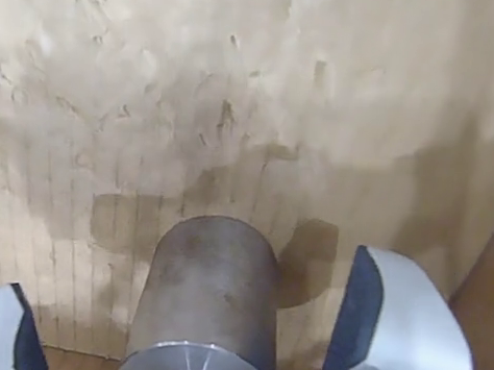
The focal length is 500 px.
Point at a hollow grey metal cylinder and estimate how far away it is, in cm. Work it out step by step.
Position in the image: (203, 335)
Edge pixels: (130, 328), (275, 333)
Size in the image = √((275 − 130)² + (333 − 328)²) = 145 px
Actual size ≈ 3.7 cm
Depth = focal length × actual size / size in the image = 500 × 3.7 / 145 = 12.8 cm
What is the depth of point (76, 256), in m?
0.16
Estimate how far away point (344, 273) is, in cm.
15.8
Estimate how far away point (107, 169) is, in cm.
14.3
